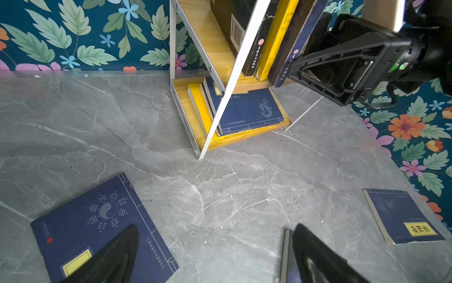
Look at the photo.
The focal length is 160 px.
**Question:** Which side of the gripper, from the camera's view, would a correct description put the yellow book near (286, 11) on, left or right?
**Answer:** right

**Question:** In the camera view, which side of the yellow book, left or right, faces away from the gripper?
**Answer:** right

